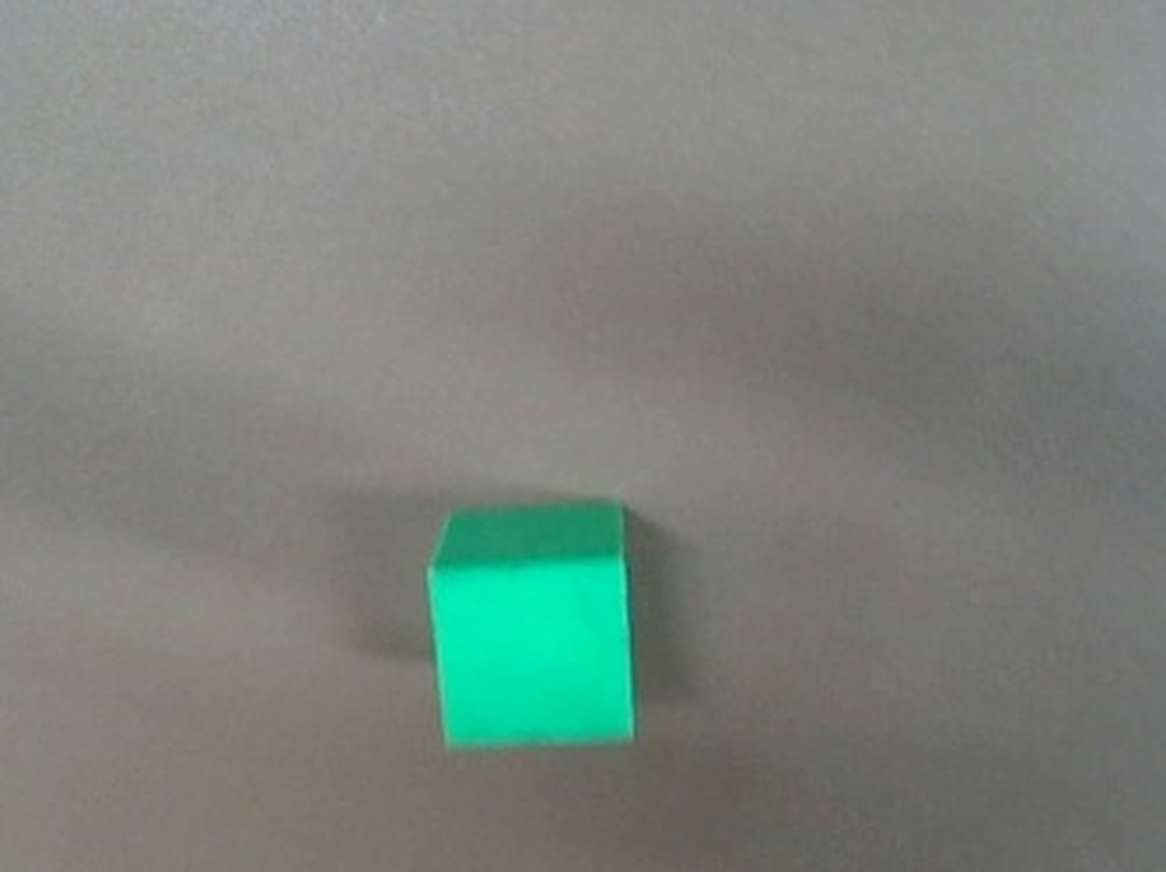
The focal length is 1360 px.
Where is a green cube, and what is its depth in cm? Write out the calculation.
Location: (537, 625)
Edges: (433, 629), (632, 620)
Apparent size = sqrt((632 - 433)^2 + (629 - 620)^2) = 199 px
Actual size: about 3.3 cm
Depth = focal length * actual size / apparent size = 1360 * 3.3 / 199 = 22.6 cm
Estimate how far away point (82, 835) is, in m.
0.29
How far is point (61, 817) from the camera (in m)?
0.29
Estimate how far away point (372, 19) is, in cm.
23.4
